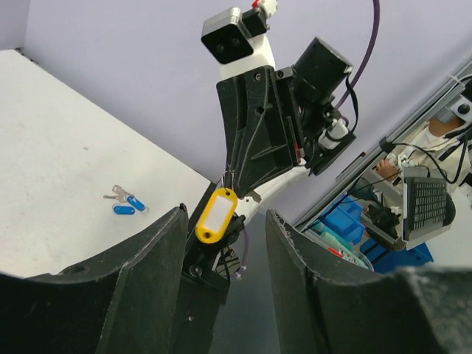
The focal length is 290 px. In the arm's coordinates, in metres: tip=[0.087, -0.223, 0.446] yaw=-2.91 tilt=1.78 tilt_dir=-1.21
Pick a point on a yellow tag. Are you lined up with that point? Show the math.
Yellow tag: pixel (212, 225)
Going straight down, the gripper lands: below the image
Error right in the image: about 0.024 m
Error up in the image: about 0.056 m
Image right, in the arm's axes = (cos(yaw), sin(yaw)) = (cos(-2.91), sin(-2.91)) = (-0.973, -0.230)
Image up, in the arm's axes = (-sin(yaw), cos(yaw)) = (0.230, -0.973)
Move = error right * image right + error up * image up = 0.024 * (-0.973, -0.230) + 0.056 * (0.230, -0.973) = (-0.010, -0.060) m
Goal = tip + move = (0.087, -0.223) + (-0.010, -0.060) = (0.077, -0.283) m
Length of the move = sqrt((-0.010)^2 + (-0.060)^2) = 0.061 m
Lined up (within 0.02 m)? 0.061 >= 0.02, so no
